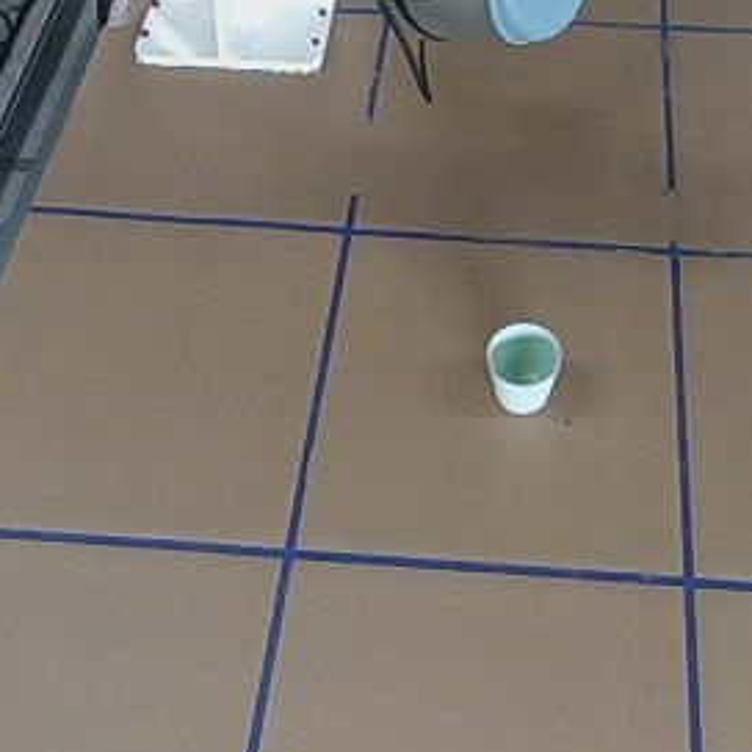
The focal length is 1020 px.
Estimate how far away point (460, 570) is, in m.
1.01
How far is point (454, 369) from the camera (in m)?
1.14
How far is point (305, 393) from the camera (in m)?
1.12
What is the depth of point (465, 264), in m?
1.22
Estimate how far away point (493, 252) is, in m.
1.23
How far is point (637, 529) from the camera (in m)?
1.04
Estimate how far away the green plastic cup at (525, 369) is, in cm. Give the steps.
Real size ≈ 10.2 cm
Endpoints: (525, 322), (525, 416)
Size in the image = 416 - 322 = 94 px
Distance from the camera = focal length · real size / size in the image = 1020 · 10.2 / 94 = 110.7 cm
